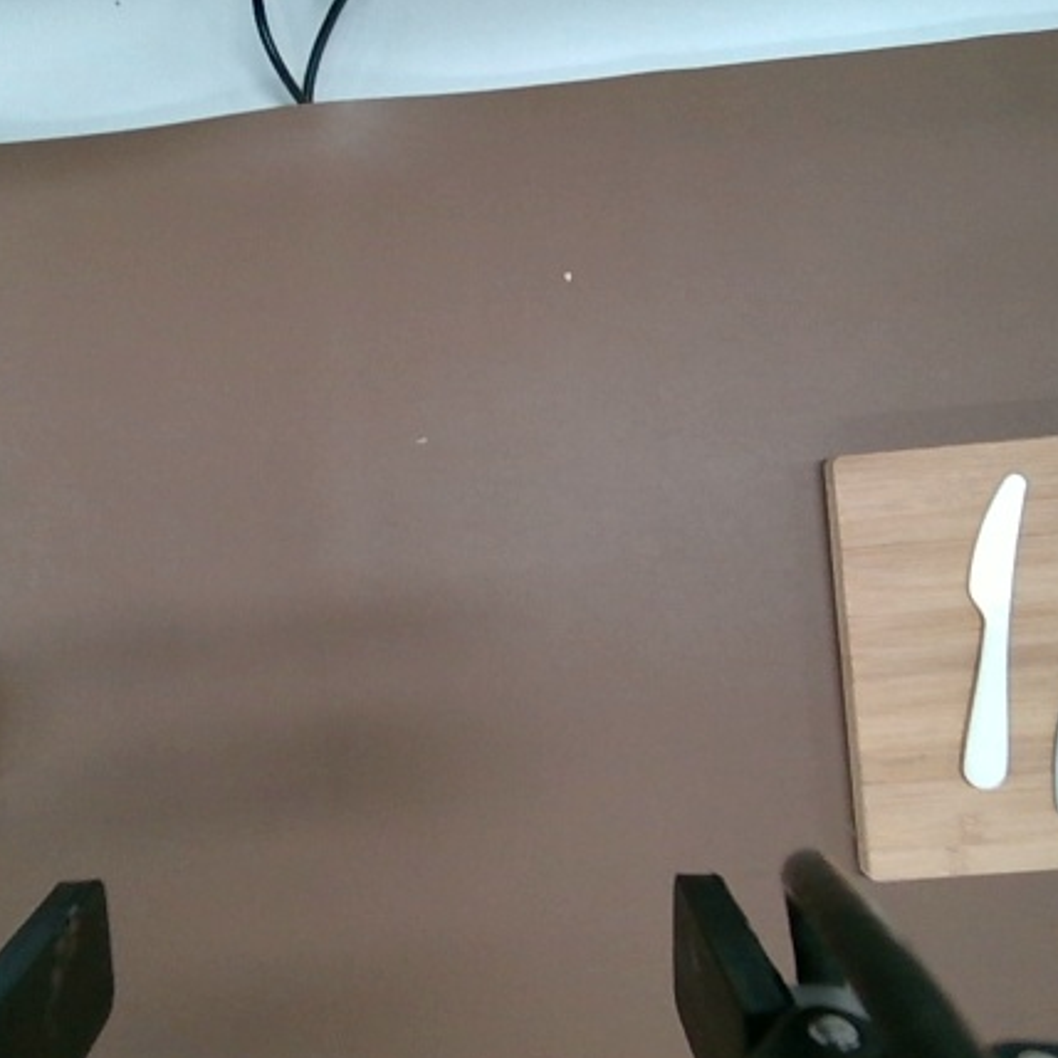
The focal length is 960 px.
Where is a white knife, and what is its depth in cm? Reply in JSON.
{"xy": [994, 557], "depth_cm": 52.5}
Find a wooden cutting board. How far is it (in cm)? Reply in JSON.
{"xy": [905, 507], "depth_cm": 52.9}
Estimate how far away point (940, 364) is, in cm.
54.2
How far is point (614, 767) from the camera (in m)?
0.547
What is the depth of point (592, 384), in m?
0.551
